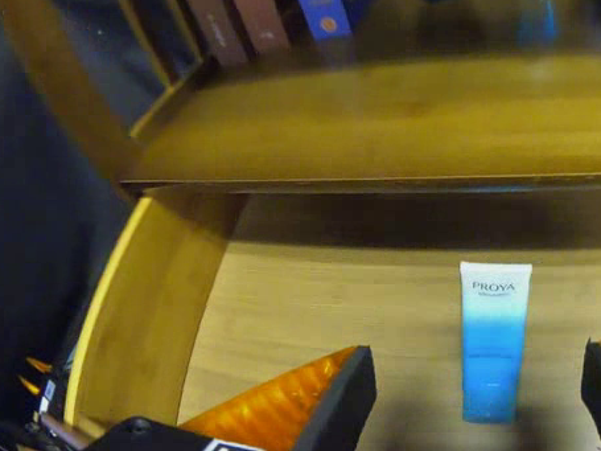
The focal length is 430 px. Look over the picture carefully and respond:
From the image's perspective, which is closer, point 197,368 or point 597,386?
point 597,386

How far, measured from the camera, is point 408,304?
0.900 ft

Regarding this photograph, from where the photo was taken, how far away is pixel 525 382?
21.1 centimetres

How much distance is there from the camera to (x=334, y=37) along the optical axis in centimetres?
33.9

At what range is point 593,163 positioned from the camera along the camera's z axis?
0.523 ft

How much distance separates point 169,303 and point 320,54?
0.24 m

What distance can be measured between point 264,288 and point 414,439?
0.544ft

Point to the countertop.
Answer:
(469, 115)

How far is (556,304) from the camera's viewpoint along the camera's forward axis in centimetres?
22.6

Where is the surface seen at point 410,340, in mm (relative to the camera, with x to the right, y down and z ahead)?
(64, 84, 260)

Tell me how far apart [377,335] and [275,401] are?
167mm

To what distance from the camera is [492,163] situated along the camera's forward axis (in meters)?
0.18

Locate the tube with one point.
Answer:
[495,340]

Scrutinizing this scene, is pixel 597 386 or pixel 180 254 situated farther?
pixel 180 254

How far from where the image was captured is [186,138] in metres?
0.31

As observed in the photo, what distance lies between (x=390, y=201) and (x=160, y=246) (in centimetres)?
17.9

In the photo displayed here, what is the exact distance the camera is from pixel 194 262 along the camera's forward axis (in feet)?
1.11

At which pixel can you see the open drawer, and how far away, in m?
(284, 314), 0.315 m

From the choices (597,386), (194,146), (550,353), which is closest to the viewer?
(597,386)

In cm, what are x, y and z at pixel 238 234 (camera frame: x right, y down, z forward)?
(-5.6, 1.0, 38.2)
